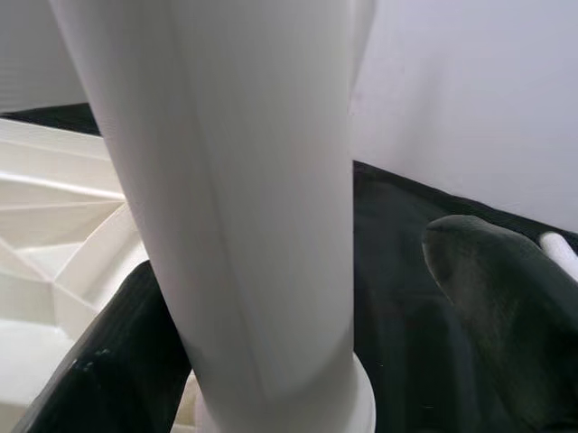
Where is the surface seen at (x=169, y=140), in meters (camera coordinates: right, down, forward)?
(-0.016, -0.010, 0.050)

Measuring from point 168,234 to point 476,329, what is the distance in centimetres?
6.2

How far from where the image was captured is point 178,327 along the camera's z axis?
0.07 m

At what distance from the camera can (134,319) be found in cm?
6.3

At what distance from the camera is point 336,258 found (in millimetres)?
62

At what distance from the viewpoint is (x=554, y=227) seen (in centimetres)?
54.5

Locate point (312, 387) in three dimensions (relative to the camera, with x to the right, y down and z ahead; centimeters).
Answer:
(0.5, 3.4, 7.0)

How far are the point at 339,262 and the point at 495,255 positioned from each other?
0.111 feet

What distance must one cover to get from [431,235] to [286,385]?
5.5cm

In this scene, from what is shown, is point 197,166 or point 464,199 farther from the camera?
point 464,199

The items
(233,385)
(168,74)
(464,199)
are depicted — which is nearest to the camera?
(168,74)

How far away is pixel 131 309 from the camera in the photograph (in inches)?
2.54

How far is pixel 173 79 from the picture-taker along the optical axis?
4.5 centimetres

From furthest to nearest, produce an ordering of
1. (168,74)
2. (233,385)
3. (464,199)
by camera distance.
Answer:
(464,199)
(233,385)
(168,74)

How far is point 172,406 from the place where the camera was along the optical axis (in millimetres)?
68

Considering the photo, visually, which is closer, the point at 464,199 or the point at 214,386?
the point at 214,386

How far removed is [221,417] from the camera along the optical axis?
76mm

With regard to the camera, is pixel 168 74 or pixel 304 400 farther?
pixel 304 400

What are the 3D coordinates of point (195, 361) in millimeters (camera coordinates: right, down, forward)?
(-18, 29, 70)

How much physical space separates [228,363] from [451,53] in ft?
1.77

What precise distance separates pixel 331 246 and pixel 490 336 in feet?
0.12

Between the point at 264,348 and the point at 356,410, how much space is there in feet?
0.12

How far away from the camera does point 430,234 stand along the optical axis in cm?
9.8
